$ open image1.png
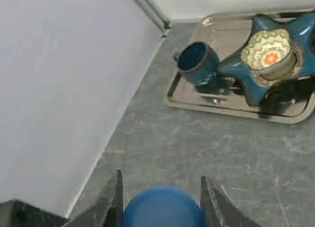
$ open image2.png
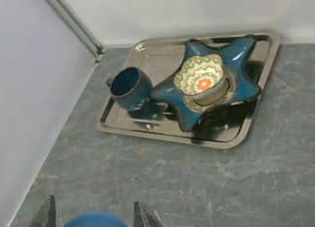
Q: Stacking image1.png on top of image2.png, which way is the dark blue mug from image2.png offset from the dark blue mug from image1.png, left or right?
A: Left.
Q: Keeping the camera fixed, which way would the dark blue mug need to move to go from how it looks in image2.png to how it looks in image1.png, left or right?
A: Right.
